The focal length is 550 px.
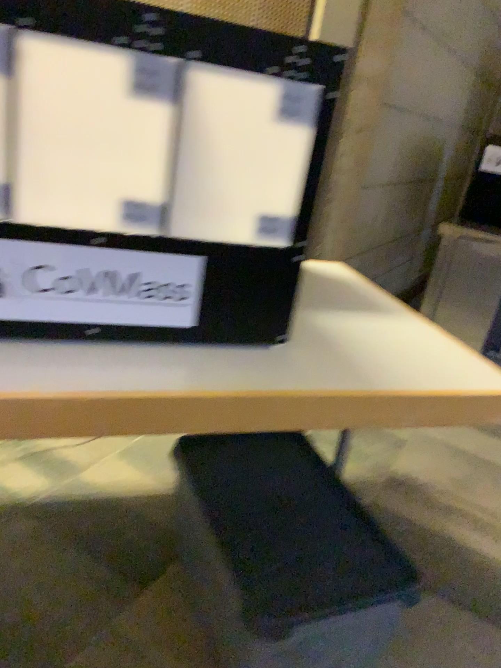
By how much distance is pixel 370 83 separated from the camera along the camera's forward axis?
2.10 metres

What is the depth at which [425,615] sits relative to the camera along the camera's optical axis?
4.80 ft

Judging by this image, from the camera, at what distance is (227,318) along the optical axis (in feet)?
3.28

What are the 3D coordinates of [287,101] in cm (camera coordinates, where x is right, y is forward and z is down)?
(6, 87, -35)

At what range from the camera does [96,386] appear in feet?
2.67

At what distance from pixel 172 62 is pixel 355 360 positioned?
0.61 m

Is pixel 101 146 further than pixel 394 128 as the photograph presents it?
No

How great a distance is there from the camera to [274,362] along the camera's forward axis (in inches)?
39.3

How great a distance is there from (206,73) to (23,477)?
1.35m

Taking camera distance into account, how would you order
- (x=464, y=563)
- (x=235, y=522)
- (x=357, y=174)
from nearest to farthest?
(x=235, y=522), (x=464, y=563), (x=357, y=174)

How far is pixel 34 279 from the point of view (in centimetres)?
87

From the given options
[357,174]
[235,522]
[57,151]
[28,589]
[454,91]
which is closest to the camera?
[57,151]

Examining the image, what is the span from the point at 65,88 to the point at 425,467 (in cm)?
187

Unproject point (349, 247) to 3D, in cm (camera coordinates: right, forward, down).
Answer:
(48, 265, -38)

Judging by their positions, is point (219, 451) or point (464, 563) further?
point (464, 563)

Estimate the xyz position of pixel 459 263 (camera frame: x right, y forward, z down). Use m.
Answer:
(1.06, 2.79, -0.32)

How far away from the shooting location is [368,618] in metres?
1.06

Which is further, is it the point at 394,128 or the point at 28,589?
the point at 394,128

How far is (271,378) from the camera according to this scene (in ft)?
3.06

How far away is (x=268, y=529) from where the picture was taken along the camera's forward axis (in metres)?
1.19

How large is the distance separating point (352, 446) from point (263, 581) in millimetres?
1198

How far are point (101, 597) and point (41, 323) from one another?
2.58ft

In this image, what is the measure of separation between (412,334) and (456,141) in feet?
12.5
